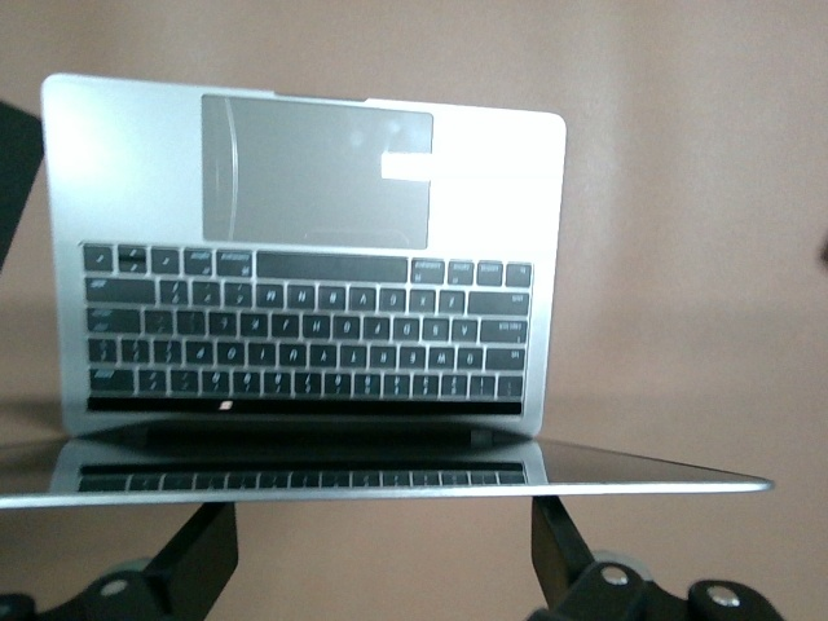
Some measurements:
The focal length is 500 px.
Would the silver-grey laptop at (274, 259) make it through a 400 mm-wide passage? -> yes
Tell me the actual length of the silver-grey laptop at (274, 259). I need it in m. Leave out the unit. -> 0.304
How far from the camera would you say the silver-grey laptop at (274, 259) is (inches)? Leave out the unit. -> 12.0
